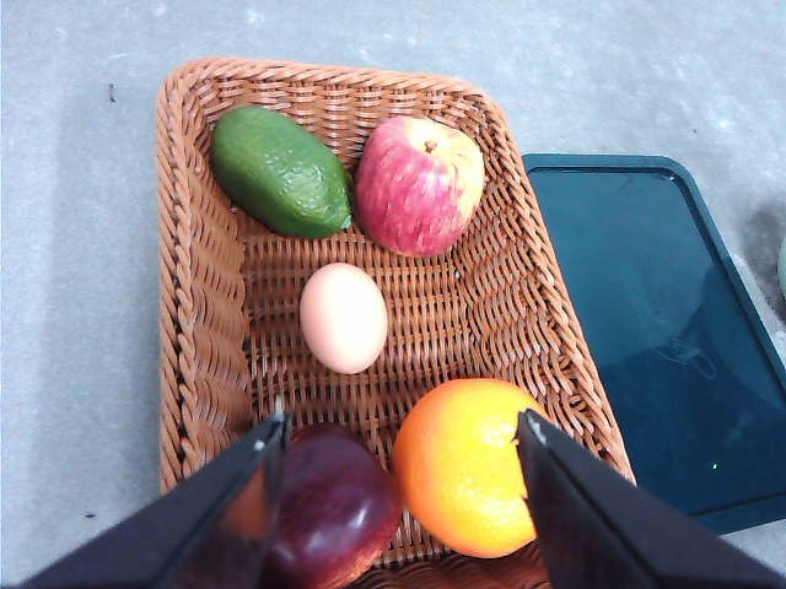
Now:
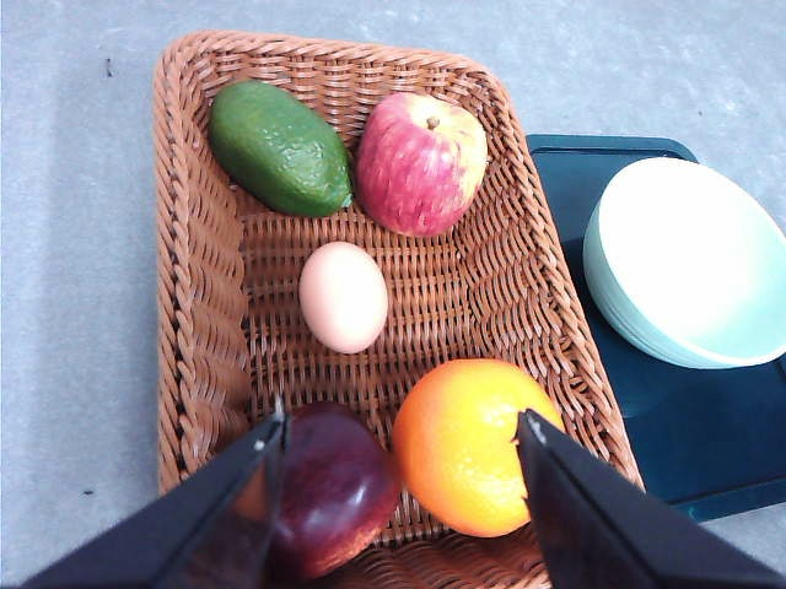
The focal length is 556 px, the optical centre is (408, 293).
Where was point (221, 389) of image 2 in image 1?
[222, 411]
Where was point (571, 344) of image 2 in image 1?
[570, 363]
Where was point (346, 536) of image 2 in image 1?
[348, 559]
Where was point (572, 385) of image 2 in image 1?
[572, 404]
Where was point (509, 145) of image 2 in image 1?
[505, 166]
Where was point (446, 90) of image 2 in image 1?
[443, 112]
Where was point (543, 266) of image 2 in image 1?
[541, 286]
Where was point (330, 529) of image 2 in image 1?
[332, 552]
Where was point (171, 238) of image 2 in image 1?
[173, 262]
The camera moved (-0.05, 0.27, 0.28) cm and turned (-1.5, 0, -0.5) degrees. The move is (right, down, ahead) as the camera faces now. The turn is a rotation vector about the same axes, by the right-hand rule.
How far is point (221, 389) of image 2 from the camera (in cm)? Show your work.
Match in image 1: (222, 411)
Lens distortion: small
Without the rotation = (222, 411) rotated by (1.5, 0, 0.5) degrees = (222, 394)
Disparity in y = 394 - 389 = 5 px, too small to triangulate
Depth by eye ≈ 24.5 cm
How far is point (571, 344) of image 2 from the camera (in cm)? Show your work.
Match in image 1: (570, 363)
Lens distortion: small
Without the rotation = (570, 363) rotated by (1.5, 0, 0.5) degrees = (569, 350)
Disparity in y = 350 - 344 = 6 px, too small to triangulate
Depth by eye ≈ 28.0 cm
